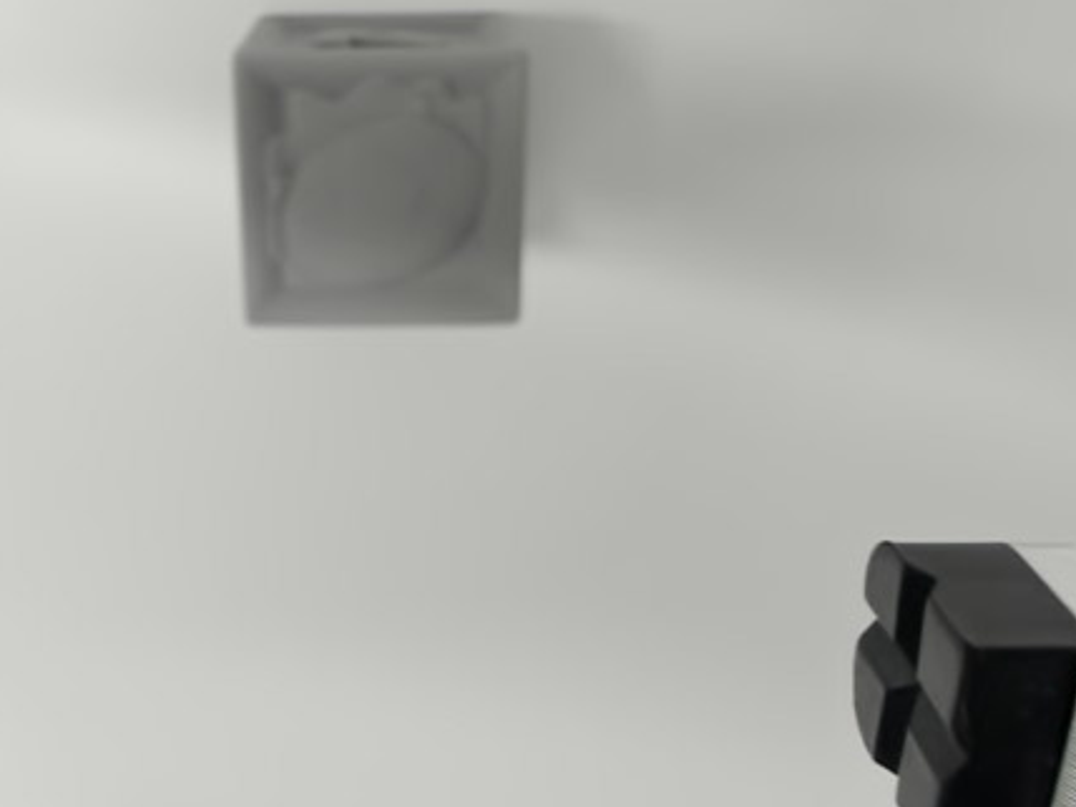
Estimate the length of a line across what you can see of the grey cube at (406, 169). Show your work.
True size ~ 5.2 cm
Edges: (242, 169), (521, 169)
Apparent size = 521 - 242 = 279 px
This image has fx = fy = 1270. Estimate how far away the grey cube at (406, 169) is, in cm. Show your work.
Depth = focal length * true size / apparent size = 1270 * 5.2 / 279 = 23.7 cm
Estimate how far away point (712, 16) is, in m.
0.278
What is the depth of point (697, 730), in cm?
33.1
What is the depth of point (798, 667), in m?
0.325
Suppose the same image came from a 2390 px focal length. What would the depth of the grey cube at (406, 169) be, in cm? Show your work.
Depth = focal length * true size / apparent size = 2390 * 5.2 / 279 = 44.5 cm
